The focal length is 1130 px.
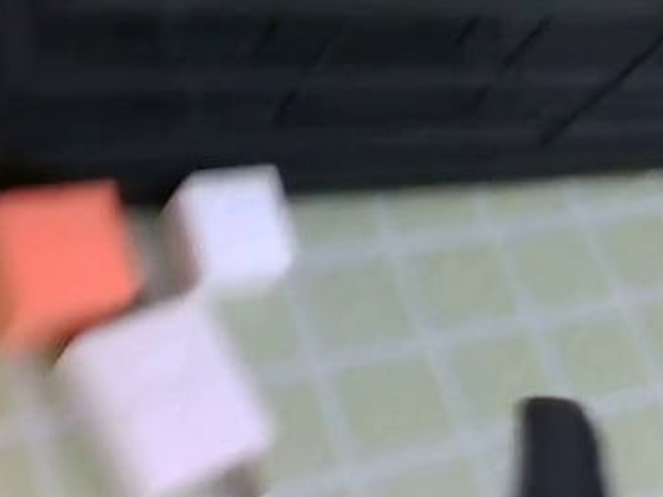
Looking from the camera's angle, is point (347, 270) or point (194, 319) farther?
point (347, 270)

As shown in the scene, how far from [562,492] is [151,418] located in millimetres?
254

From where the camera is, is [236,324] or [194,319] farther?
[236,324]

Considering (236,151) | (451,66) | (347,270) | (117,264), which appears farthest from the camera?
(451,66)

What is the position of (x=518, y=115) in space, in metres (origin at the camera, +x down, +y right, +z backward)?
(-0.055, 0.078, -0.469)

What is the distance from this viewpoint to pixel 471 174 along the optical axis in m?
0.45

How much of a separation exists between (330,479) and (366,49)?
0.18 meters

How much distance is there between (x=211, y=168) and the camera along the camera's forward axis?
38.1cm

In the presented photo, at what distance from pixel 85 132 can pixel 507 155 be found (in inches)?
6.62

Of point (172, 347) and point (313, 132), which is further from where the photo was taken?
point (313, 132)

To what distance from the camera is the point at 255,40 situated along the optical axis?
0.44 meters

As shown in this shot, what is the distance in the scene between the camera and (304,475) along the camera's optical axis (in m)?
0.37

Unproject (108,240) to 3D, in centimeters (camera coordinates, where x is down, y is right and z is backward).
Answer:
(-0.3, -6.6, -34.3)

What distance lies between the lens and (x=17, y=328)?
0.34 m

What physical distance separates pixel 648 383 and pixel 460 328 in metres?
0.09

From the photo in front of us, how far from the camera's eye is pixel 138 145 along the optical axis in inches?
14.25

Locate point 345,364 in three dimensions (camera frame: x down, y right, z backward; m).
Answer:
(0.040, 0.005, -0.398)

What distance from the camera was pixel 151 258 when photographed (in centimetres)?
38.5

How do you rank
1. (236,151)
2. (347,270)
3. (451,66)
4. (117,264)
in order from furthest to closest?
(451,66) → (347,270) → (236,151) → (117,264)

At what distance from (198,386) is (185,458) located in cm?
2.2

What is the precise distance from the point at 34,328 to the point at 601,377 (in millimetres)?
219

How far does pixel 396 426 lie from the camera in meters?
0.40

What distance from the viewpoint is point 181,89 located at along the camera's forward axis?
404 mm
